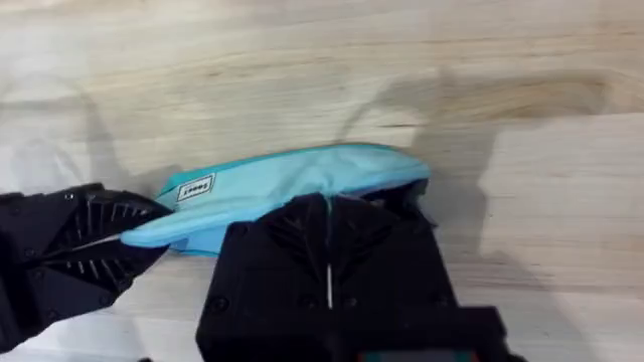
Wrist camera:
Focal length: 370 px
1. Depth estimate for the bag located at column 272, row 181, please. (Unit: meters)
0.277 meters
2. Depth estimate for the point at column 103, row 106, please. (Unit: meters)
0.367 meters
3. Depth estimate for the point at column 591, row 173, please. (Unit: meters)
0.277 meters
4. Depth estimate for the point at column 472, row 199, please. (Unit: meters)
0.297 meters
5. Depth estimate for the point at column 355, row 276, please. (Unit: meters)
0.122 meters
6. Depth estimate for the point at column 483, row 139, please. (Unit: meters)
0.292 meters
